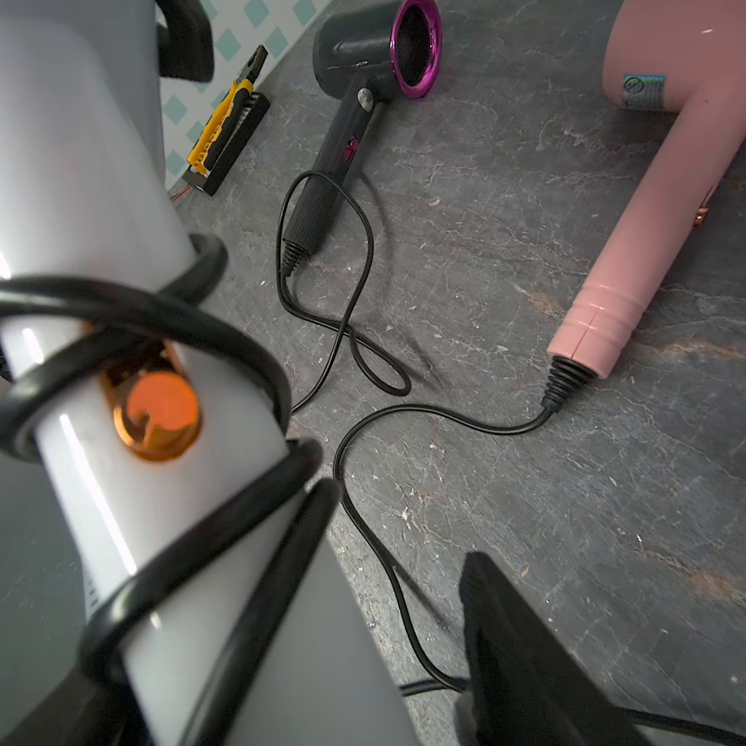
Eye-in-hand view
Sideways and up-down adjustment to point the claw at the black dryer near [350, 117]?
3.1 centimeters to the right and 10.4 centimeters up
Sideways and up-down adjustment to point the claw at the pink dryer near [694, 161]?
20.6 centimeters to the right and 7.7 centimeters up
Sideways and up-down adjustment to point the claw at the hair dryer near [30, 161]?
4.2 centimeters to the left and 8.5 centimeters up
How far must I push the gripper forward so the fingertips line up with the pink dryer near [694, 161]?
18.8 centimeters
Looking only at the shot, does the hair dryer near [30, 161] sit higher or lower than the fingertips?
higher
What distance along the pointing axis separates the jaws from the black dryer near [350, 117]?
39.1 centimeters
